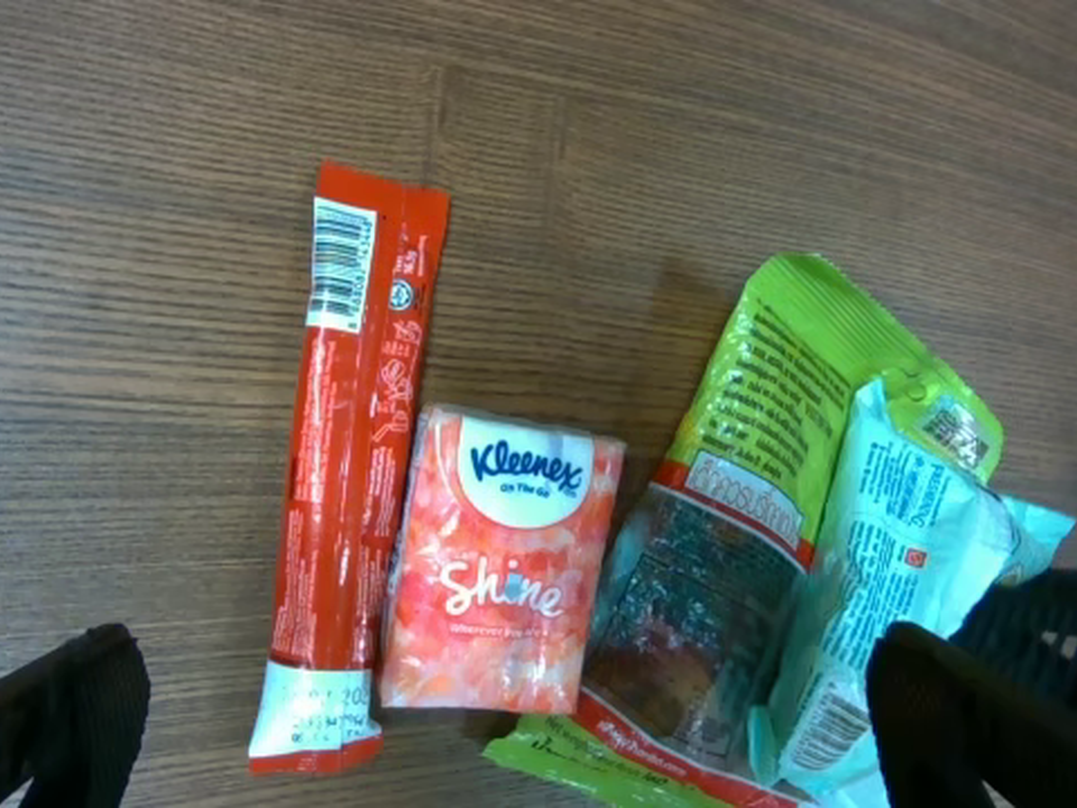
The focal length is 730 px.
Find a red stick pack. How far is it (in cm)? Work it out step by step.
Location: (382, 216)
Edge pixels: (287, 468), (403, 481)
Apparent size = √((403 − 287)² + (481 − 468)²) = 117 px
Real size ≈ 2.9 cm
Distance = focal length × real size / apparent size = 730 × 2.9 / 117 = 18.1 cm
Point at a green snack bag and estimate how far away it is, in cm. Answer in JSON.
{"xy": [705, 564], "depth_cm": 20.7}
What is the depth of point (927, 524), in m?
0.215
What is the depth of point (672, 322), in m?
0.228
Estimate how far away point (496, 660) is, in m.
0.183
